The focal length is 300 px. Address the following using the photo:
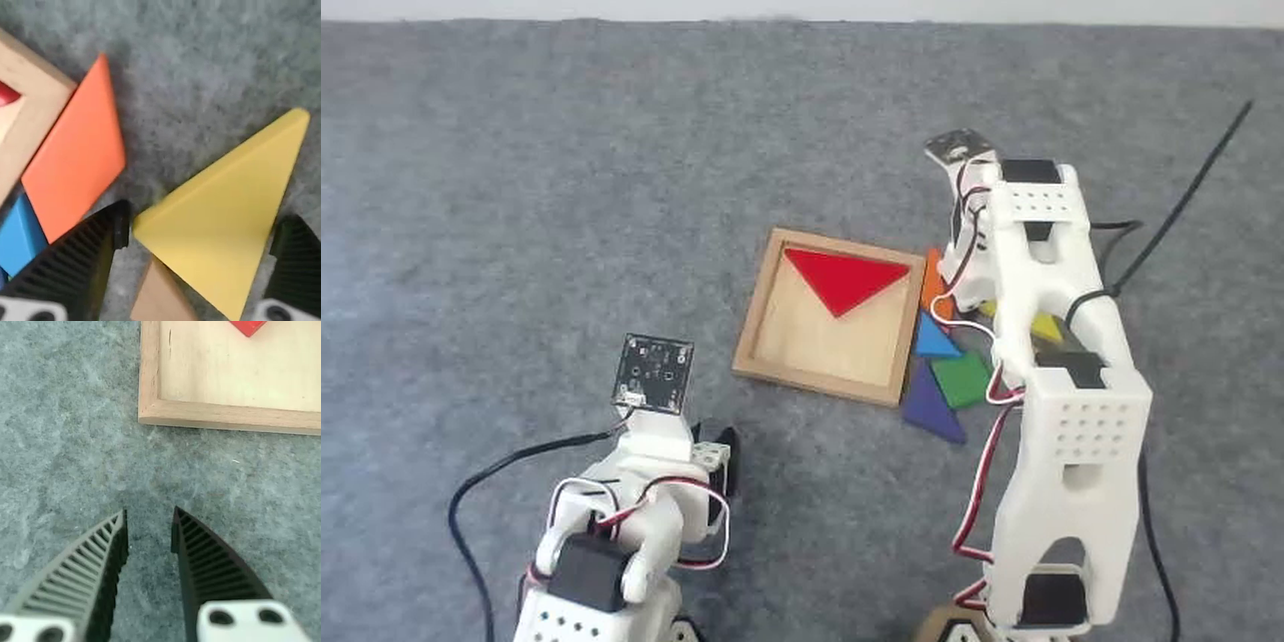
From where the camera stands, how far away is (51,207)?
0.347ft

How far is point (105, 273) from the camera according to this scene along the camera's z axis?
0.325 ft

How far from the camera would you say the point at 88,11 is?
0.083 meters

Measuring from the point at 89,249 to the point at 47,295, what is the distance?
20mm

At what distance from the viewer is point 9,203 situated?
0.114 meters

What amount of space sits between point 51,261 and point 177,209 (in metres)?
0.044

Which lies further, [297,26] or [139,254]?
[139,254]

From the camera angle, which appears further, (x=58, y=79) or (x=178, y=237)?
(x=178, y=237)

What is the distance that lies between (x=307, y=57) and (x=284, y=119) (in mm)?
18

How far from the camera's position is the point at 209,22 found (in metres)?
0.085

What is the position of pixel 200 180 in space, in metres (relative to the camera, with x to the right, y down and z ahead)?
(0.014, 0.007, 0.103)

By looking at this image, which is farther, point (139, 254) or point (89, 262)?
point (139, 254)

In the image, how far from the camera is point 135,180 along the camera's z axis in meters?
0.107

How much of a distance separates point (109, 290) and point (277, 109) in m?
0.102

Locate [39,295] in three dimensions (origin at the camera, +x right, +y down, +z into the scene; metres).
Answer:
(-0.031, 0.035, 0.077)

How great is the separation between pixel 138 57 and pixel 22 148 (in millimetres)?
47

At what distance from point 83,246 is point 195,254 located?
0.044 metres

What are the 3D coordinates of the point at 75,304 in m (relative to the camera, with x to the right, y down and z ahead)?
(-0.022, 0.037, 0.077)

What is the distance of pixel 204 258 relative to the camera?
0.384 feet

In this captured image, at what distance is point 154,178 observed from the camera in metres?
0.107

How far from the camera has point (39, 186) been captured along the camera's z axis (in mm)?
102
